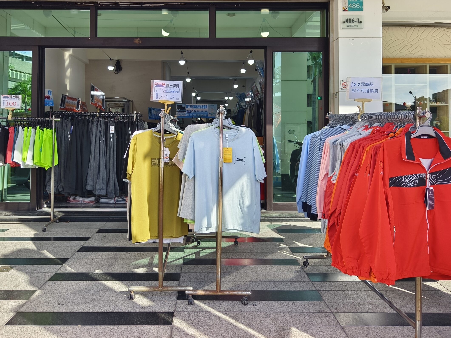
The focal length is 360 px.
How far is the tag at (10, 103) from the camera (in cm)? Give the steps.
Opposite edges: (0, 102), (21, 102)
Actual span ~ 24.1 cm
Apparent span = 21 - 0 = 21 px
Distance from the camera = focal length * actual span / apparent span = 360 * 24.1 / 21 = 413.1 cm
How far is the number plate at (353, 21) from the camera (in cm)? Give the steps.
Opposite edges: (341, 21), (363, 21)
Actual span ~ 26.7 cm
Apparent span = 363 - 341 = 22 px
Distance from the camera = focal length * actual span / apparent span = 360 * 26.7 / 22 = 436.9 cm
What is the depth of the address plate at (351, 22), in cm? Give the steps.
Opposite edges: (341, 21), (363, 21)
Actual span ~ 26.7 cm
Apparent span = 363 - 341 = 22 px
Distance from the camera = focal length * actual span / apparent span = 360 * 26.7 / 22 = 436.9 cm
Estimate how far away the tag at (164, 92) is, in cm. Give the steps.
Opposite edges: (150, 91), (182, 91)
Actual span ~ 23.6 cm
Apparent span = 182 - 150 = 32 px
Distance from the camera = focal length * actual span / apparent span = 360 * 23.6 / 32 = 265.5 cm
